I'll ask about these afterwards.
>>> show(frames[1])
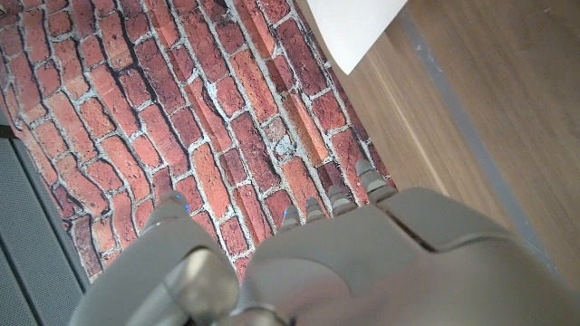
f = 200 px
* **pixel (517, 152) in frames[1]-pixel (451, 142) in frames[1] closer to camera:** Pixel (517, 152) in frames[1].
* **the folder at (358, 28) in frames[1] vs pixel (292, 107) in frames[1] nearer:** The folder at (358, 28) in frames[1].
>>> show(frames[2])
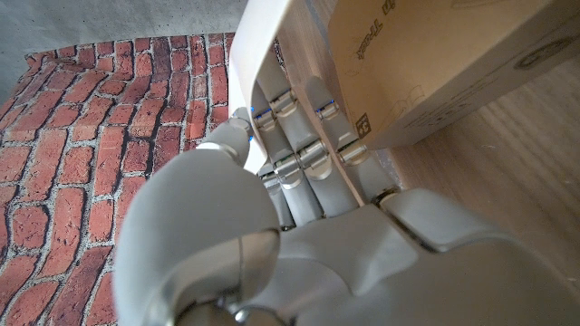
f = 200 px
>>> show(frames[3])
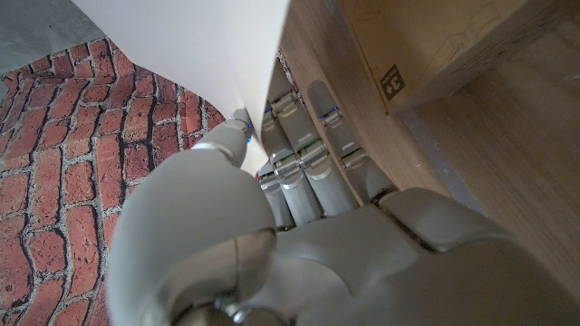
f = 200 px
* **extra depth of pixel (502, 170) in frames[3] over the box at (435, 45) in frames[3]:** 4.3 centimeters.
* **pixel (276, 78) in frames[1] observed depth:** 50.3 centimeters.
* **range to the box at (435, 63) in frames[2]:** 11.3 centimeters.
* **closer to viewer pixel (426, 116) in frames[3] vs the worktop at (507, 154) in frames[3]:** The worktop at (507, 154) in frames[3].
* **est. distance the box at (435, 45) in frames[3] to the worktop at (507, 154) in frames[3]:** 10.4 centimeters.
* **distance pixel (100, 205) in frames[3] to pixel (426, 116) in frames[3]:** 63.7 centimeters.
